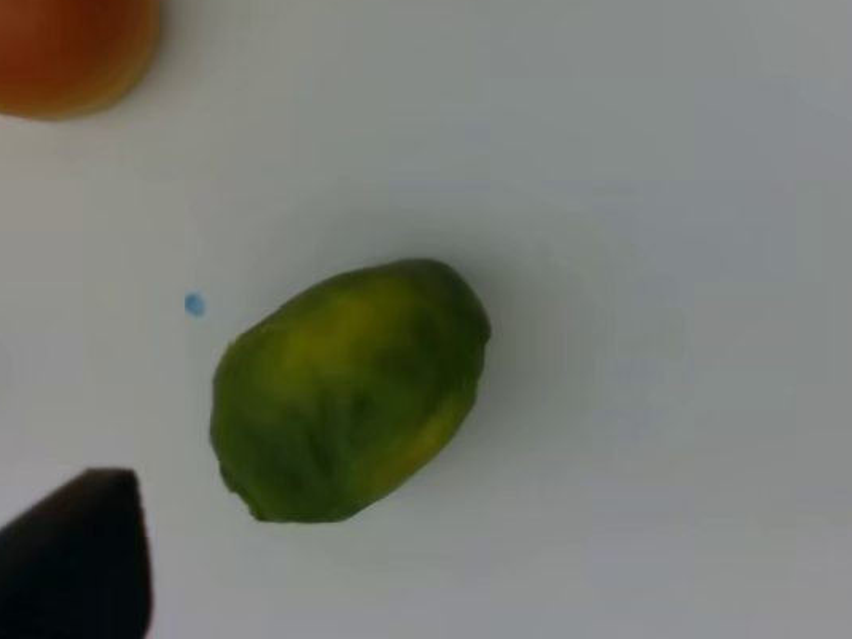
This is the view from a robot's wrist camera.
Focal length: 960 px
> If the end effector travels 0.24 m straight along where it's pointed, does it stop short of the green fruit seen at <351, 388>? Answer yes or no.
No
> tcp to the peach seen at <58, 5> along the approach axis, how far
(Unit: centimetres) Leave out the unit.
18.6
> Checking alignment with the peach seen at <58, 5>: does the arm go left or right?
left
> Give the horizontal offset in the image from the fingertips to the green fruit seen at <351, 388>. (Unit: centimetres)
left by 4.0
